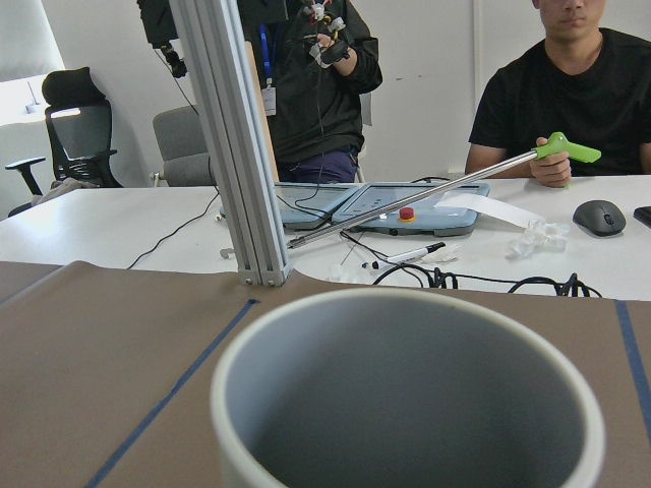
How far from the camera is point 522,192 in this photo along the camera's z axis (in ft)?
3.275

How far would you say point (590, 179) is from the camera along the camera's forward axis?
3.401ft

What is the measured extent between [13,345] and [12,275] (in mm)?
198

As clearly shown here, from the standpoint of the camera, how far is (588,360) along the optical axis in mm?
409

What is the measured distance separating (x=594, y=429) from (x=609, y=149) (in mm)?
1123

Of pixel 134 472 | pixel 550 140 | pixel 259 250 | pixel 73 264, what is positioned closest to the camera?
pixel 134 472

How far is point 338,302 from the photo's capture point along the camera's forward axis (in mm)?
145

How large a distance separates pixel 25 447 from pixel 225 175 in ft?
1.046

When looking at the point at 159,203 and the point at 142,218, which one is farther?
the point at 159,203

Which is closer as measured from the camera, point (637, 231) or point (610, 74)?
point (637, 231)

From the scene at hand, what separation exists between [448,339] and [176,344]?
39.4 cm

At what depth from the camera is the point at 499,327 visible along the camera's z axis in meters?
0.130

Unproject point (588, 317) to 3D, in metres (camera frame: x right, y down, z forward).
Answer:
(0.259, 0.075, 0.465)

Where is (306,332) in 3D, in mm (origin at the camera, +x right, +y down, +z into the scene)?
(-6, 27, 141)

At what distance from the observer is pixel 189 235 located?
3.313 feet

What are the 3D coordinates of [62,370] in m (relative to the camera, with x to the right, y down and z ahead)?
(-0.255, 0.124, 0.454)

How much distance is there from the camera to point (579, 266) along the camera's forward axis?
0.748 m

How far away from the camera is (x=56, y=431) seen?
0.381 metres

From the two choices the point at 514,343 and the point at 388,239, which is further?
the point at 388,239

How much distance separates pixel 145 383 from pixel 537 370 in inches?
15.25

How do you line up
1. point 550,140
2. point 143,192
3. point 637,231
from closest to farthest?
point 637,231, point 550,140, point 143,192

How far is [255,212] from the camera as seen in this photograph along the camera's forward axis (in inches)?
21.62

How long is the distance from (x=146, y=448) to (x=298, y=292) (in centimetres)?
24.5
